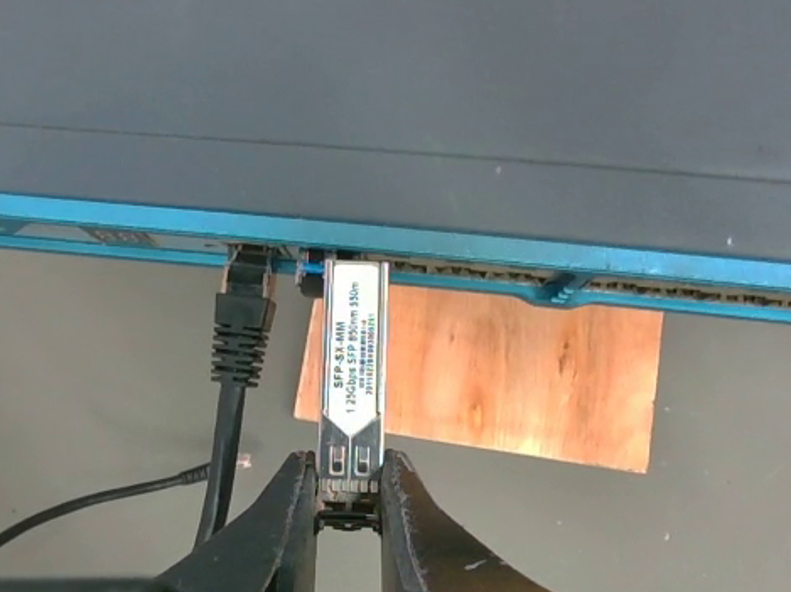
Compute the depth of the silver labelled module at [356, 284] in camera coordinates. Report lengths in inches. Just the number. 5.4
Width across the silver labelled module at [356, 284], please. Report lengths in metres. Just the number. 0.012
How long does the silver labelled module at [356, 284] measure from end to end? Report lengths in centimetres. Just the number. 5.0
